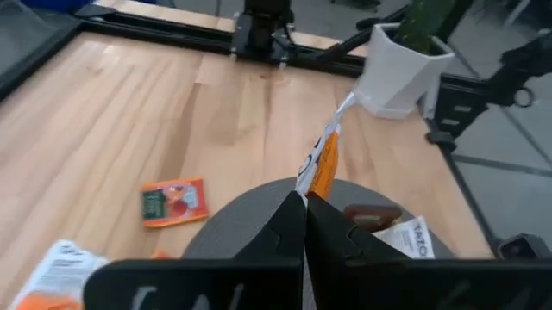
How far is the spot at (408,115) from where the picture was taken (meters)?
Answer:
0.581
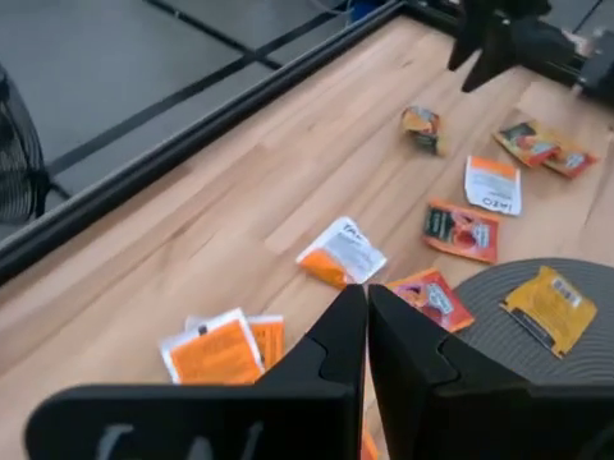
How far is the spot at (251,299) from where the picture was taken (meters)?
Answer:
0.358
